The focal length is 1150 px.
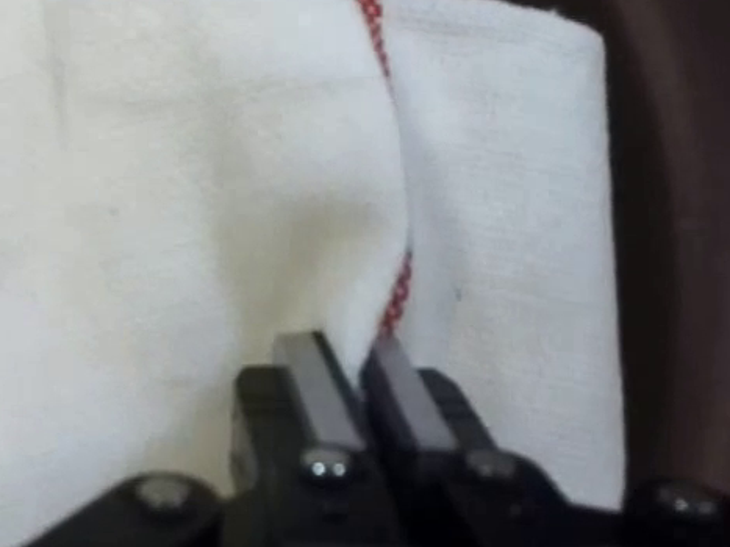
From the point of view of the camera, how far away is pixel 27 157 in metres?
0.172

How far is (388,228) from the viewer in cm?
17.3

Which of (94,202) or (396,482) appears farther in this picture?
(94,202)

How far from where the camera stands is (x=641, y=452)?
21.4 centimetres

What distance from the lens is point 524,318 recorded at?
7.61 inches

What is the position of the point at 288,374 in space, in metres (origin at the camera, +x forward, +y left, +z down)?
(0.158, 0.011, 0.014)

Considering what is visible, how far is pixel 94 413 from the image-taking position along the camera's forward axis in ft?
0.559

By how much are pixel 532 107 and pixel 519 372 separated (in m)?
0.043

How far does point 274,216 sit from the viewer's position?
0.172 meters

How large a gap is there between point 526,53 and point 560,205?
25mm

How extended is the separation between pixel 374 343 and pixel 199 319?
0.086ft

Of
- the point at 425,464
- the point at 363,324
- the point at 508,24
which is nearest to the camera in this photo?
the point at 425,464

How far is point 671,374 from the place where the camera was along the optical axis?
214 millimetres

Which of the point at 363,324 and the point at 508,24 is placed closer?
the point at 363,324

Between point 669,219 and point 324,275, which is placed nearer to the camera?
point 324,275

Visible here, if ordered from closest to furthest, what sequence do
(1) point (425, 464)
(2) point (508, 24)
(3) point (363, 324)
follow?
(1) point (425, 464) < (3) point (363, 324) < (2) point (508, 24)

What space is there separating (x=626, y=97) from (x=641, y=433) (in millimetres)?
59

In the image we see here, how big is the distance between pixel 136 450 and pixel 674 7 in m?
0.120

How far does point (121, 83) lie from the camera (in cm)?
17.3

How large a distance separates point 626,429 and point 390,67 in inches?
3.07

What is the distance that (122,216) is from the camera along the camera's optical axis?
173 millimetres

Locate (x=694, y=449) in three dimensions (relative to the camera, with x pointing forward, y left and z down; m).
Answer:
(0.213, -0.055, 0.030)

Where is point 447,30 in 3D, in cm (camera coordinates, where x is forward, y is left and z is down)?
(19.2, -1.3, -3.9)
